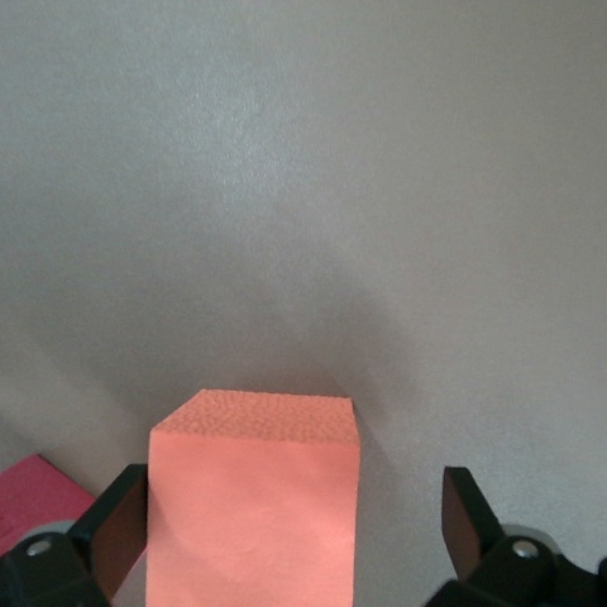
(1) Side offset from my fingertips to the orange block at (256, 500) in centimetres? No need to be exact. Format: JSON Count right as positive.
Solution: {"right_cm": -1}
